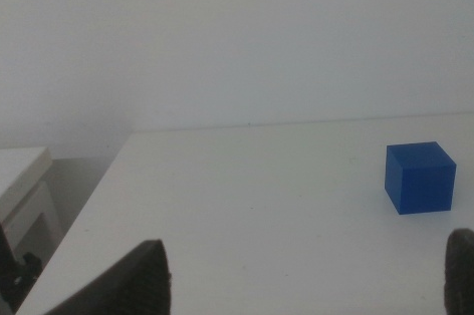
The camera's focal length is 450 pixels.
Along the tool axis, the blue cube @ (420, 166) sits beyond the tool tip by 0.29 m.
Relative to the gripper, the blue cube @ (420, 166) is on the right.
